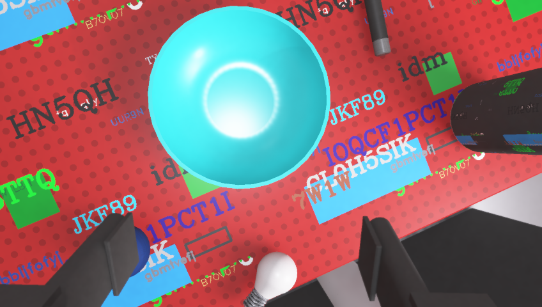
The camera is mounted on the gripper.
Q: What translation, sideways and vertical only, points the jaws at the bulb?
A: 0.6 centimetres right and 12.3 centimetres down to line up with the bulb.
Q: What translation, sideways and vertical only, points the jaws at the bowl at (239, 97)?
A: 2.4 centimetres left and 1.2 centimetres up to line up with the bowl.
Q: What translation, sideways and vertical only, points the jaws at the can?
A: 17.9 centimetres right and 0.7 centimetres up to line up with the can.
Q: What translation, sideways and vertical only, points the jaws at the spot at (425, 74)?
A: 14.8 centimetres right and 2.8 centimetres up to line up with the spot at (425, 74).
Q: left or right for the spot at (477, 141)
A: My answer: right.
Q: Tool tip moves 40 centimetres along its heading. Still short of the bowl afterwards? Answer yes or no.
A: no
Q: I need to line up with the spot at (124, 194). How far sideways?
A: Something like 12.2 centimetres left.
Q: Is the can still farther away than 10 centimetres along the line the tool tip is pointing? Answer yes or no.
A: yes
